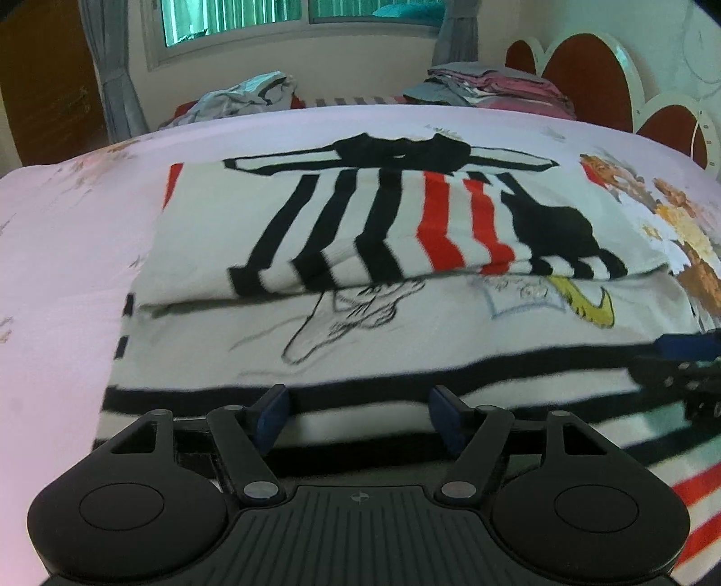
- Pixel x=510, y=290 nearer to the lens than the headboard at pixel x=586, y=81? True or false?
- true
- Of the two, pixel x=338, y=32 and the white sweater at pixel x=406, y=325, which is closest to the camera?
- The white sweater at pixel x=406, y=325 is the nearer one.
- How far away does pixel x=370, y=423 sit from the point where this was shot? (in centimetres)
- Its depth is about 14.6 centimetres.
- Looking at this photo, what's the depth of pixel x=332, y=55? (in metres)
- Maybe 1.360 metres.
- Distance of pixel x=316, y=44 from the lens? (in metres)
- About 1.307 metres from the camera.
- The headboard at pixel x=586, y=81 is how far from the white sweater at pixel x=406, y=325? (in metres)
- approx 1.537 metres
